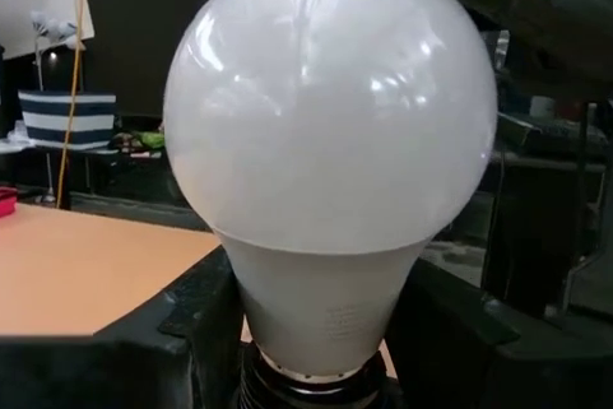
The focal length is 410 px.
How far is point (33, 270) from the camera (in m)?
0.557
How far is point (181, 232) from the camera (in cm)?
70.4
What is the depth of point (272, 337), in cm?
7.9
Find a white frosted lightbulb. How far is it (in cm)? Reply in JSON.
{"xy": [330, 119], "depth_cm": 5.6}
